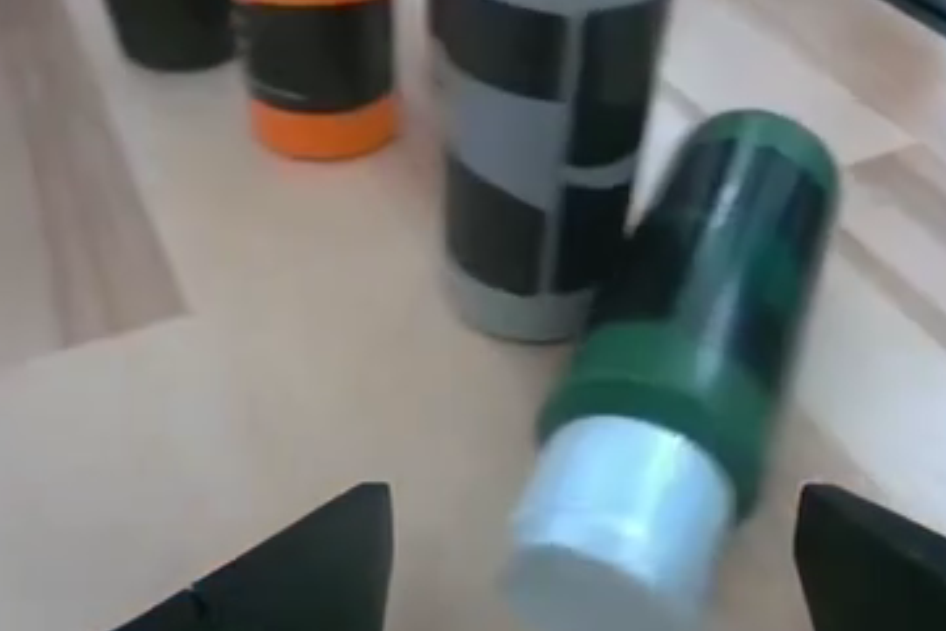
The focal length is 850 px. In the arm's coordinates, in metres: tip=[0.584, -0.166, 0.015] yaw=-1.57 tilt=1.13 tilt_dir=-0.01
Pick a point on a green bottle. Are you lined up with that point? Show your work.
Green bottle: pixel (661, 409)
Spot straight below the gripper: (613, 517)
Error right in the picture ≈ 0.006 m
Error up in the picture ≈ 0.009 m
Picture right, in the arm's axes = (cos(yaw), sin(yaw)) = (cos(-1.57), sin(-1.57)) = (0.001, -1.000)
Picture up, in the arm's axes = (-sin(yaw), cos(yaw)) = (1.000, 0.001)
Move = error right * picture right + error up * picture up = 0.006 * (0.001, -1.000) + 0.009 * (1.000, 0.001) = (0.009, -0.006) m
Target = tip + move = (0.584, -0.166) + (0.009, -0.006) = (0.593, -0.172) m
Length of the move = sqrt(0.009^2 + (-0.006)^2) = 0.011 m
Lined up (within 0.02 m)? 0.011 < 0.02, so yes
